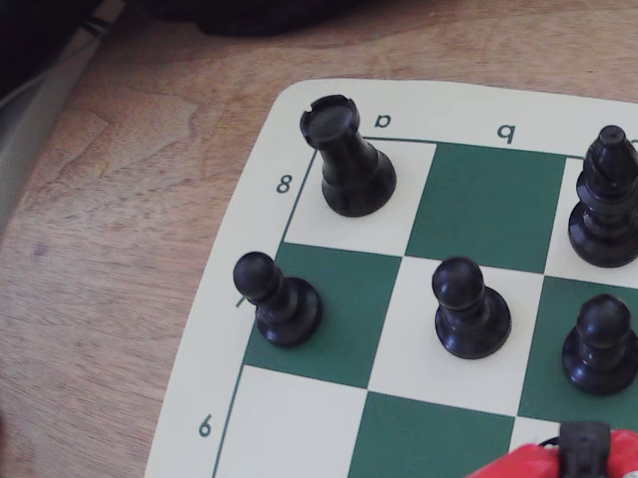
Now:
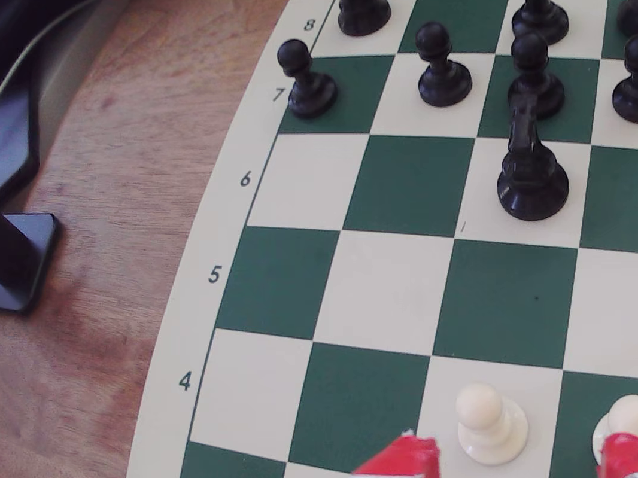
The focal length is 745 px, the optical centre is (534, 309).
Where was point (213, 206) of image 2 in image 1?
[167, 458]
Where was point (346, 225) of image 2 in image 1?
out of view
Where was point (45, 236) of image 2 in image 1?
out of view
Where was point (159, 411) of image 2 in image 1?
out of view
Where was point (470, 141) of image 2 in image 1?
[507, 422]
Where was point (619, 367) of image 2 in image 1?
out of view
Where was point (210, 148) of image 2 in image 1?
[160, 363]
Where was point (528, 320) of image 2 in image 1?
out of view
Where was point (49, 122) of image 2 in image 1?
out of view
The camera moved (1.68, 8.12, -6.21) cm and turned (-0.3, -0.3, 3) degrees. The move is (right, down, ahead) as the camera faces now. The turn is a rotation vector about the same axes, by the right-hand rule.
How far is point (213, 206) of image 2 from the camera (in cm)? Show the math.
In image 1: (167, 458)
Lens distortion: too large to triangulate
Depth by eye ≈ 23.7 cm
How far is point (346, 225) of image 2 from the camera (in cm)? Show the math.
In image 1: out of view, so can't triangulate
Depth by eye ≈ 22.8 cm
